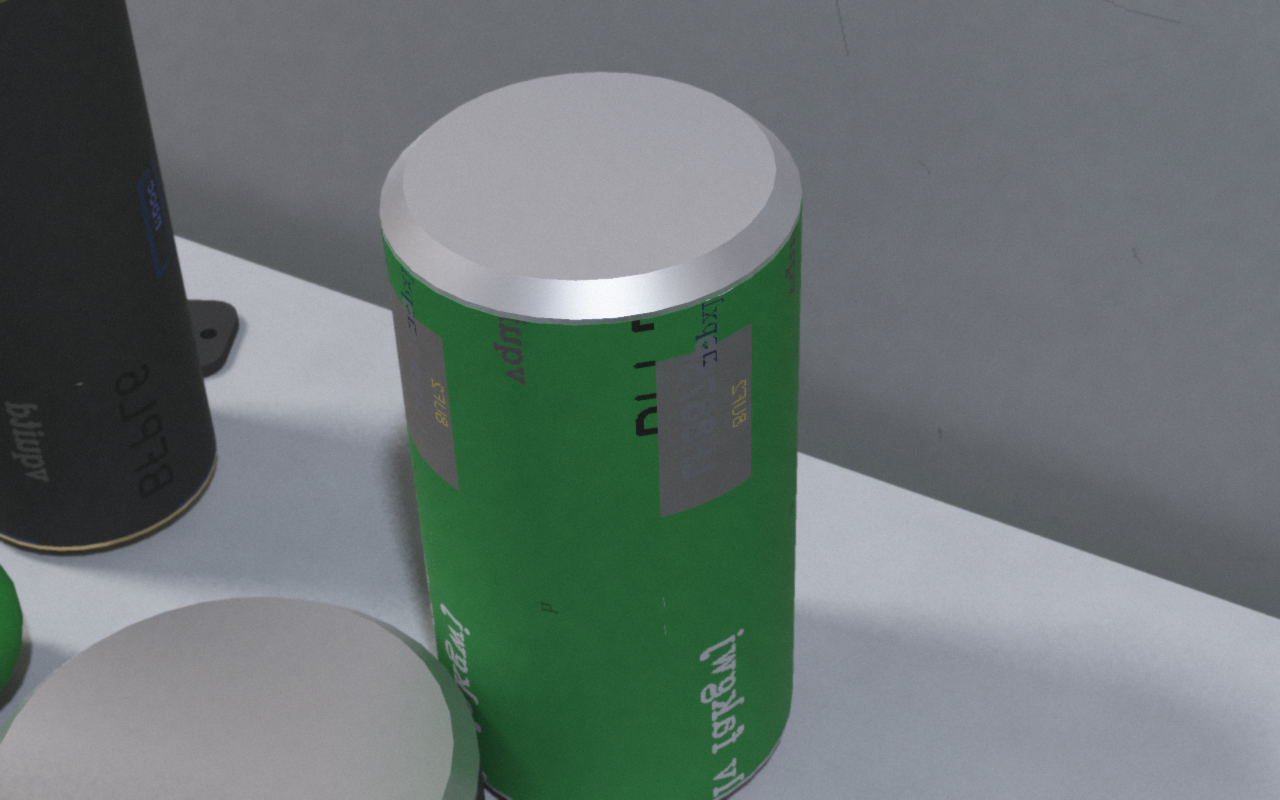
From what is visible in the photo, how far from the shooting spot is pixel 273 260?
55.3cm

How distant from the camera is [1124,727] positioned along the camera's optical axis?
0.405 meters

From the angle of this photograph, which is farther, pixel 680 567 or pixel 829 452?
pixel 829 452

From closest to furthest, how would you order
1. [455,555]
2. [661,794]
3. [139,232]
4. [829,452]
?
[455,555] → [661,794] → [139,232] → [829,452]

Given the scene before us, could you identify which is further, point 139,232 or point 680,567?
point 139,232

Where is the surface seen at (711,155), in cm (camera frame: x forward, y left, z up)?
(33.8, -1.1, 3.8)

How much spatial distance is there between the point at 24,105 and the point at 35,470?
0.276 ft

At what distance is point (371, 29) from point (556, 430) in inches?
7.41

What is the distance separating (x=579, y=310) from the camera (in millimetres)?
314

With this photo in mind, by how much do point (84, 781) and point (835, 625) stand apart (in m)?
0.149

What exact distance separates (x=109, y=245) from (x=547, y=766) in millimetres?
129

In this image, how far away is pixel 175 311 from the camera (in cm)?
43.4

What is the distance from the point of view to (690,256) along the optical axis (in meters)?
0.318

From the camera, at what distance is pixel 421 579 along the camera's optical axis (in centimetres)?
44.2

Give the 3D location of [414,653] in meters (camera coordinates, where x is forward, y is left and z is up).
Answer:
(0.378, 0.039, -0.044)

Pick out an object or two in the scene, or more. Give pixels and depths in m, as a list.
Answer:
- can (604,428): 0.327 m

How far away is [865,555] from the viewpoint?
0.443 m

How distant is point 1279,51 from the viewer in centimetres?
37.5
